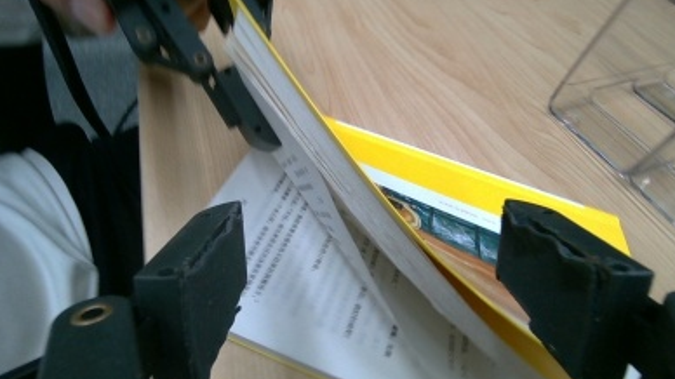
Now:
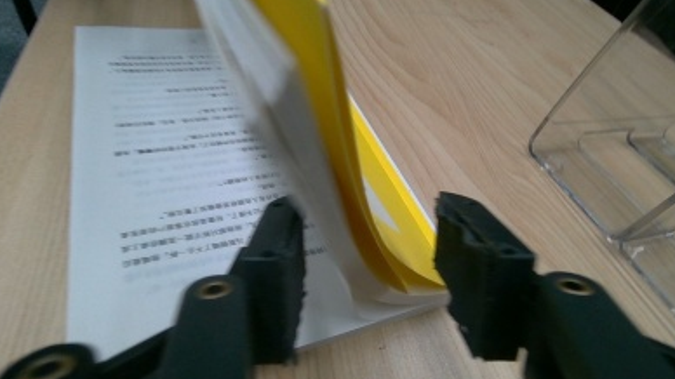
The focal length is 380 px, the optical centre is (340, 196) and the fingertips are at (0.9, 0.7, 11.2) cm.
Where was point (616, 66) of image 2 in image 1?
[626, 23]
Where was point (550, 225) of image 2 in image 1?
[573, 169]
